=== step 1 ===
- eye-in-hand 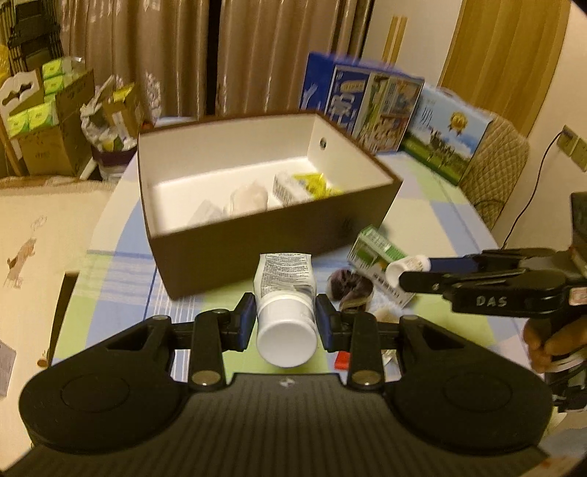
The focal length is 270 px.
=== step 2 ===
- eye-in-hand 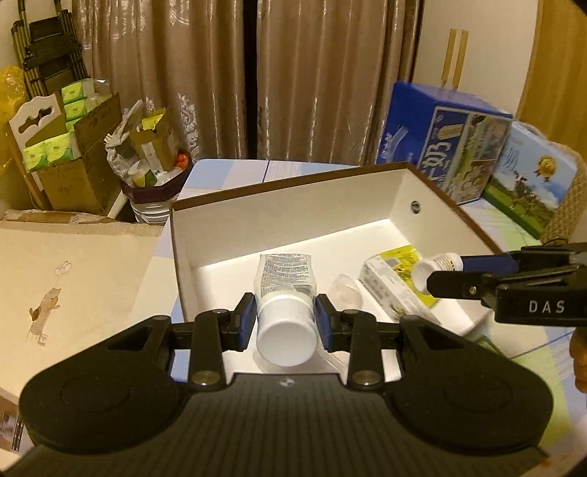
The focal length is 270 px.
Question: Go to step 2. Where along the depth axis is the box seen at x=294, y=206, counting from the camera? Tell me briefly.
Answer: 35.1 centimeters, roughly.

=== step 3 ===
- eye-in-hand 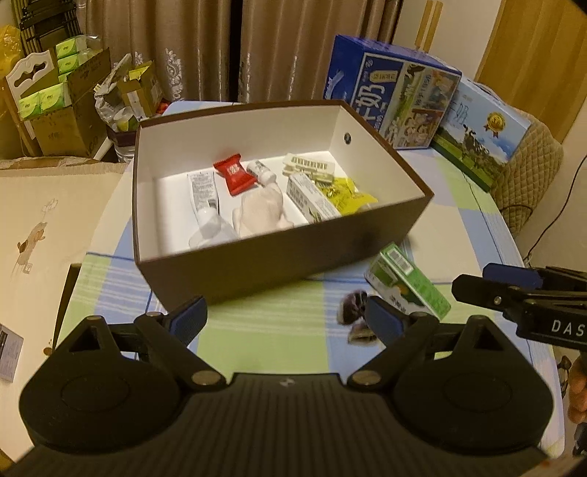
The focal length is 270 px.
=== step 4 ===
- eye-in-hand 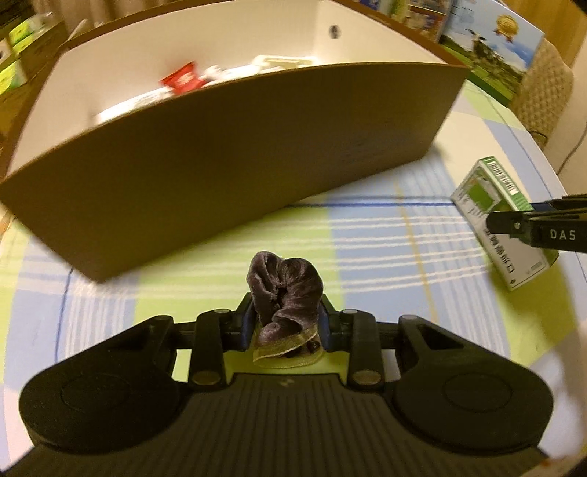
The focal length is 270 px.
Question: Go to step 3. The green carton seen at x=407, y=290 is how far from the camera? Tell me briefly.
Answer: The green carton seen at x=407, y=290 sits about 30.3 centimeters away.

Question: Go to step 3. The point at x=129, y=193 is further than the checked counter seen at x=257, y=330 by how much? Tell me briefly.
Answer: Something like 9.8 centimeters.

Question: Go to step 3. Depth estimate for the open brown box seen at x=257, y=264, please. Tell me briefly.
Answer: Around 27.3 centimeters.

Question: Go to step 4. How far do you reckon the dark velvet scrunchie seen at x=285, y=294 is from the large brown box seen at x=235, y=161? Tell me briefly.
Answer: Roughly 7.7 centimeters in a straight line.

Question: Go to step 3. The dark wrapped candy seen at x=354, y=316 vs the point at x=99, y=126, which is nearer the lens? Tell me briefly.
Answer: Looks like the dark wrapped candy seen at x=354, y=316.

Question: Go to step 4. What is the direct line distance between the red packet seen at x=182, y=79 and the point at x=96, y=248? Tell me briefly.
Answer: My estimate is 22.6 centimeters.

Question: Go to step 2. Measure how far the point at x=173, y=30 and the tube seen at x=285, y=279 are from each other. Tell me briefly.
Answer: They're about 148.6 centimeters apart.

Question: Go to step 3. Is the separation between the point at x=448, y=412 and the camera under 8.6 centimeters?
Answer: Yep

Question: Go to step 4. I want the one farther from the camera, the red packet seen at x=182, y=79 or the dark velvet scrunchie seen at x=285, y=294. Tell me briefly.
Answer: The red packet, I'd say.

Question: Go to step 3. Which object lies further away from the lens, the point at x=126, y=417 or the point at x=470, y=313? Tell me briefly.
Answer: That's the point at x=470, y=313.

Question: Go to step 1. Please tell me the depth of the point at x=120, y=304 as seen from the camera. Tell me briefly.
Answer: Somewhere near 29.7 centimeters.

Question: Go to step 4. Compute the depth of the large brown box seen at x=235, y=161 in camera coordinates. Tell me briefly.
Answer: 14.6 centimeters or so.

